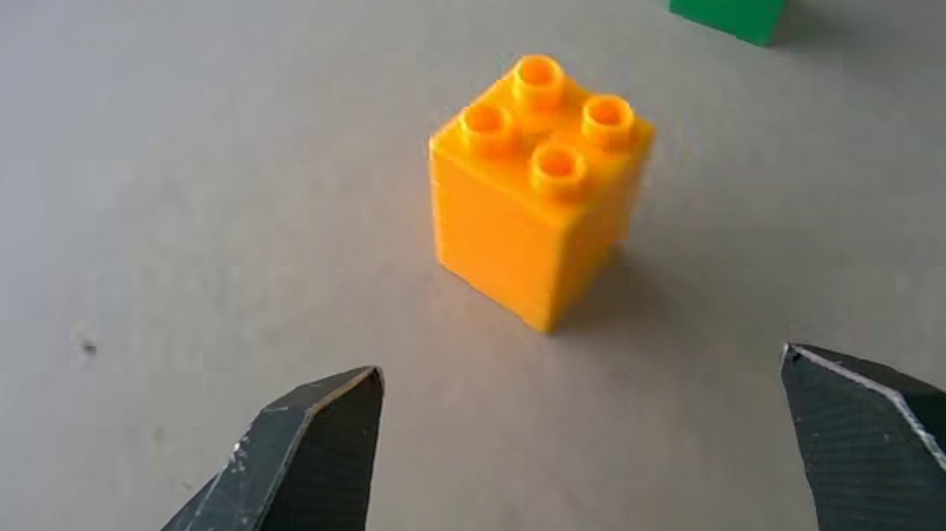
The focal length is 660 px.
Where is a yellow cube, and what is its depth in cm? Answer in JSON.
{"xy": [535, 170], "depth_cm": 11.8}
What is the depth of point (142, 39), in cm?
18.3
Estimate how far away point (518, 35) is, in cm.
19.0
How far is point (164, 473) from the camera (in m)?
0.127
